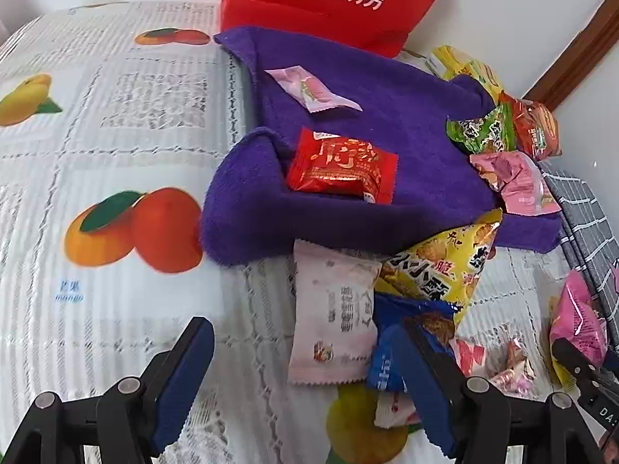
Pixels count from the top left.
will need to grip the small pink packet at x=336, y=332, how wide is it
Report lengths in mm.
That'd be about 39 millimetres.
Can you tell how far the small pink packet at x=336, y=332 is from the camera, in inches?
Depth: 5.9 inches.
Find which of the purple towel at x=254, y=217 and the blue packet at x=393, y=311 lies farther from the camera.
The blue packet, I'd say.
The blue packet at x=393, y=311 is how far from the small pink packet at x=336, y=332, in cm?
Best guess: 4.1 centimetres.
